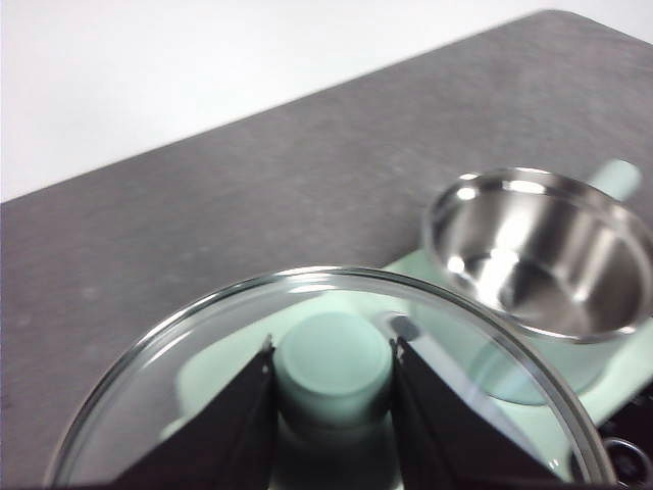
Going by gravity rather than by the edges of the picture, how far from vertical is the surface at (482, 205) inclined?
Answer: Approx. 19 deg
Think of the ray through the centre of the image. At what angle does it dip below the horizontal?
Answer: Approx. 48 deg
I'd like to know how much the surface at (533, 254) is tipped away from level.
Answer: Approx. 68 deg
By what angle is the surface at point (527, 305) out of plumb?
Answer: Approx. 71 deg
